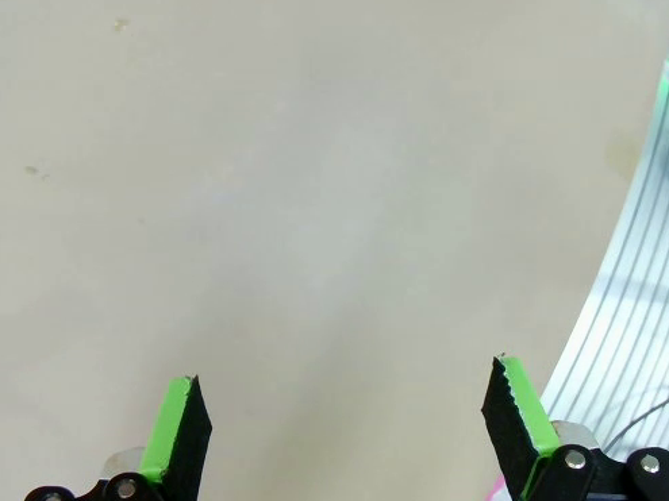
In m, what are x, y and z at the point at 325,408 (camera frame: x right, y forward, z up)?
(-0.006, 0.342, -0.114)

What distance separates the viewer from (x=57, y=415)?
0.992 feet

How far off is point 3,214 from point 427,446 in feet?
1.201

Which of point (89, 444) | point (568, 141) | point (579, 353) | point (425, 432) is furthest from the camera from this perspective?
point (579, 353)

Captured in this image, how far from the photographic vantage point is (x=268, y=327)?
13.23 inches

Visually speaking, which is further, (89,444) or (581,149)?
(581,149)

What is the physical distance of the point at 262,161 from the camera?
34.0 cm

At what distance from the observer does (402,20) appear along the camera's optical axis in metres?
0.366

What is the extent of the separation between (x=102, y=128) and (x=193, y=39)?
9.5 centimetres

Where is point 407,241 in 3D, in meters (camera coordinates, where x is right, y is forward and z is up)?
(0.054, 0.359, 0.007)

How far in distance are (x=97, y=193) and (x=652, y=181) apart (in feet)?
2.220

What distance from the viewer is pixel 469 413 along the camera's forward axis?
365 millimetres

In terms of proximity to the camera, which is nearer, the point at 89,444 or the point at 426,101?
the point at 89,444

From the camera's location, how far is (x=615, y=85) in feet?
1.348

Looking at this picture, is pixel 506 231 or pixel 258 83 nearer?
pixel 258 83

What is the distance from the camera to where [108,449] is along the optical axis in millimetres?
309

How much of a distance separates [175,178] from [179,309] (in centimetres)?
9.1

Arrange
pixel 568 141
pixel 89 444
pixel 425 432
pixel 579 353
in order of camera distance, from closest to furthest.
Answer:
pixel 89 444
pixel 425 432
pixel 568 141
pixel 579 353

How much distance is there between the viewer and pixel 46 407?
0.988 feet

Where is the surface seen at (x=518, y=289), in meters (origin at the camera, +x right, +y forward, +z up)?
(0.149, 0.377, -0.031)

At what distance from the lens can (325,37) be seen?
35.2 centimetres

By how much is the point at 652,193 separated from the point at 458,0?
422 mm

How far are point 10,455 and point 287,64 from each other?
0.367m
